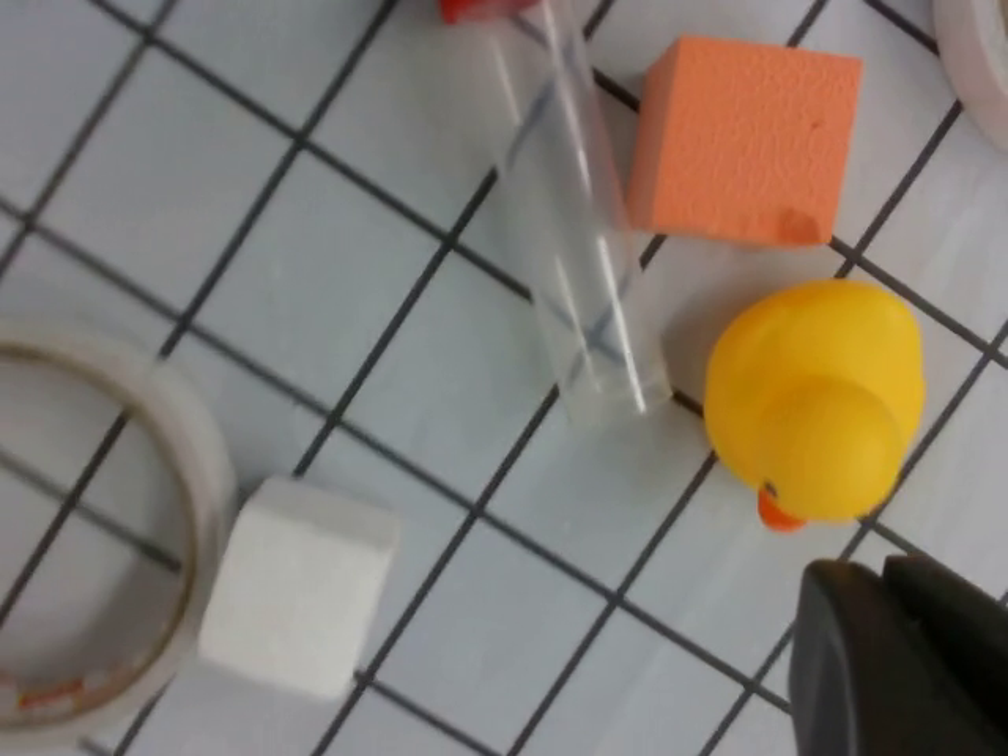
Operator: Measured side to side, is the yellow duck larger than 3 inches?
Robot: Nope.
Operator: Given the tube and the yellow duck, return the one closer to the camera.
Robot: yellow duck
